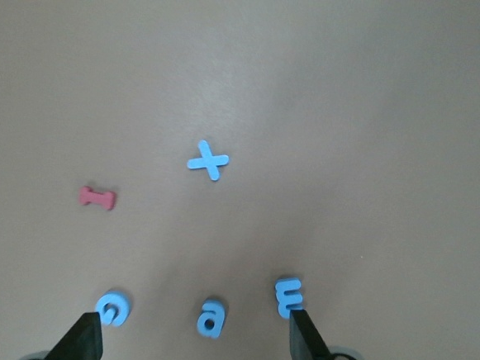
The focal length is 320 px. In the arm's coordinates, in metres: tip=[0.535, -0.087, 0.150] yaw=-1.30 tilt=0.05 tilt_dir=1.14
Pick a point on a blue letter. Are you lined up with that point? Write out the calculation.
Blue letter: at (211, 321)
Going straight down, the gripper lands at: (211, 246)
Error right in the picture ≈ -0.001 m
Error up in the picture ≈ -0.075 m
Picture right, in the arm's axes = (cos(yaw), sin(yaw)) = (cos(-1.30), sin(-1.30)) = (0.267, -0.964)
Picture up, in the arm's axes = (-sin(yaw), cos(yaw)) = (0.964, 0.267)
Move = error right × picture right + error up × picture up = -0.001 × (0.267, -0.964) + (-0.075) × (0.964, 0.267) = (-0.073, -0.019) m
Target = tip + move = (0.535, -0.087) + (-0.073, -0.019) = (0.462, -0.106) m
Distance to move = √((-0.073)² + (-0.019)²) = 0.075 m
Lined up (within 0.02 m)? 0.075 ≥ 0.02, so no
